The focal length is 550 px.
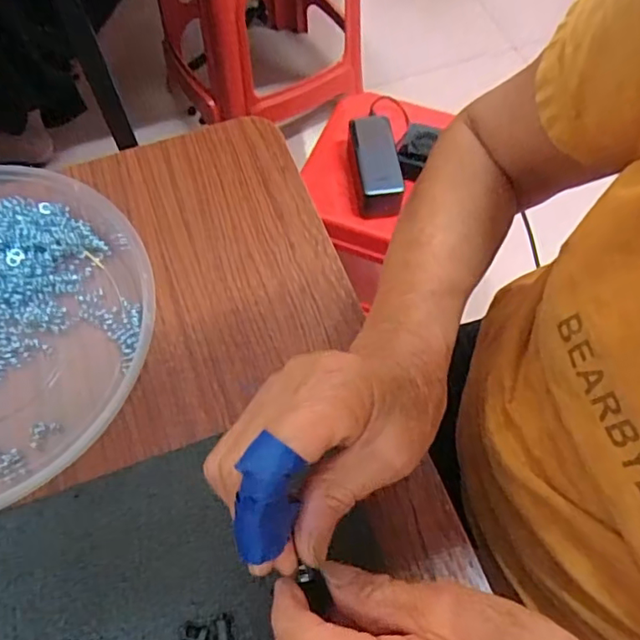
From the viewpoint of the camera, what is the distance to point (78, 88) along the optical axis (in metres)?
1.002

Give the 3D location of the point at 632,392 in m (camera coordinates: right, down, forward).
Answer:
(0.142, 0.034, 0.254)

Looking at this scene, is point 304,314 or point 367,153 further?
point 367,153

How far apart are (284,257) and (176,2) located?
97.5cm

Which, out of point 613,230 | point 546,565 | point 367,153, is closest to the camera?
point 613,230

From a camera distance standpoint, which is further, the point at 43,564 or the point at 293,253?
the point at 293,253

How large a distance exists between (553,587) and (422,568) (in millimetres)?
90

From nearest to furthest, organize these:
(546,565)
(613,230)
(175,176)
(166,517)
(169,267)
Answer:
1. (613,230)
2. (166,517)
3. (546,565)
4. (169,267)
5. (175,176)

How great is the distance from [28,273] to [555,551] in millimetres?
368

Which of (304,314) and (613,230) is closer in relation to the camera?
(613,230)

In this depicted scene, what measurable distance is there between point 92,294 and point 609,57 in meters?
0.315

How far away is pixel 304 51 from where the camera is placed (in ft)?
4.541

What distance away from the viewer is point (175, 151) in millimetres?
423

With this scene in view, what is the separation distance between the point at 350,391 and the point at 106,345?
206 mm

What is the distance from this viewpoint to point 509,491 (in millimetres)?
326

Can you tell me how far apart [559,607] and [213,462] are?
9.25 inches

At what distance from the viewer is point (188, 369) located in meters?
0.344

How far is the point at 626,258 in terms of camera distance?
0.821ft

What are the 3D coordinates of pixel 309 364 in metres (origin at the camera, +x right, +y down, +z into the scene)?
(-0.004, 0.018, 0.216)

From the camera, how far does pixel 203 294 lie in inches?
14.56

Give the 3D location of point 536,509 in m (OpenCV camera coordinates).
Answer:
(0.124, 0.111, 0.314)

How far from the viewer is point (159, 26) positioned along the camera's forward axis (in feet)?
3.751

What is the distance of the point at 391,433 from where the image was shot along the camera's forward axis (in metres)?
0.216
